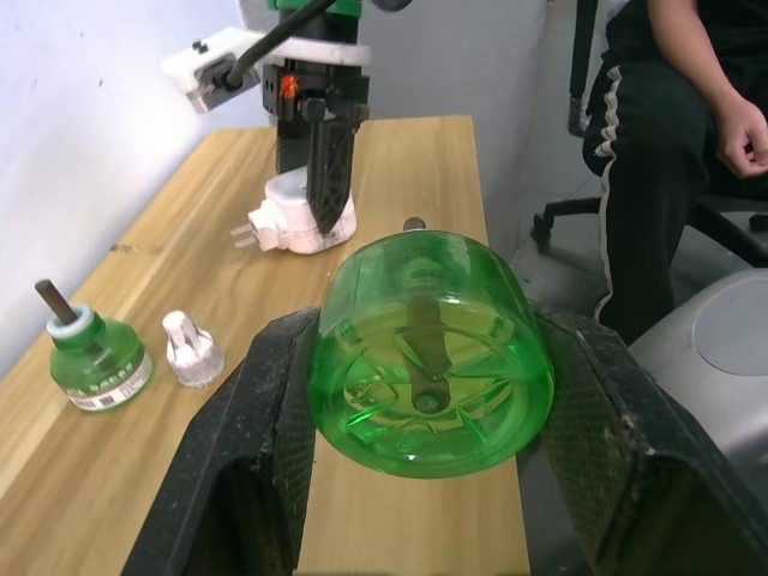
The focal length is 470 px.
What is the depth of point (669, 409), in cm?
6.2
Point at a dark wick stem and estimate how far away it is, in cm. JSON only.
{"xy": [52, 297], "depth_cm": 22.1}
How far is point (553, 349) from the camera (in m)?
0.084
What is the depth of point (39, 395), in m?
0.271
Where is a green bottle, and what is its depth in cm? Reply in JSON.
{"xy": [433, 383], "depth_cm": 8.3}
